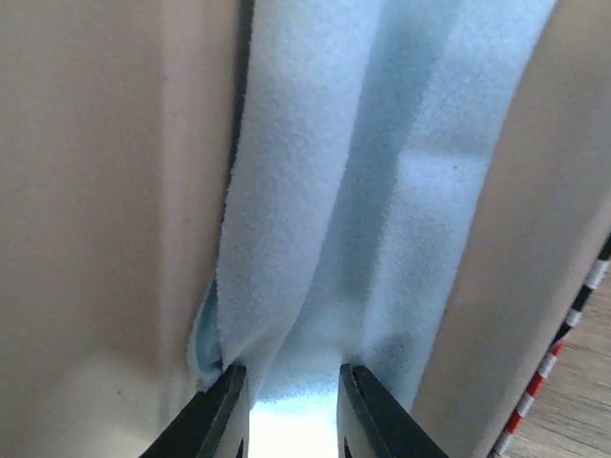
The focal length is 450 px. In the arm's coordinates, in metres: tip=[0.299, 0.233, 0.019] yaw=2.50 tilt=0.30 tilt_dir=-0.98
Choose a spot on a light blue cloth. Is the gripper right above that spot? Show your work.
Light blue cloth: pixel (388, 57)
Spot straight below the gripper: (293, 392)
Offset right in the image ≈ 0.015 m
Offset up in the image ≈ 0.066 m
Image right, in the arm's axes = (cos(yaw), sin(yaw)) = (cos(2.50), sin(2.50)) = (-0.801, 0.598)
Image up, in the arm's axes = (-sin(yaw), cos(yaw)) = (-0.598, -0.801)
Move = offset right · image right + offset up · image up = 0.015 · (-0.801, 0.598) + 0.066 · (-0.598, -0.801) = (-0.051, -0.044) m
Target = tip + move = (0.299, 0.233) + (-0.051, -0.044) = (0.248, 0.189) m
Length of the move = √((-0.051)² + (-0.044)²) = 0.067 m
Lined up (within 0.02 m)? 0.067 ≥ 0.02, so no
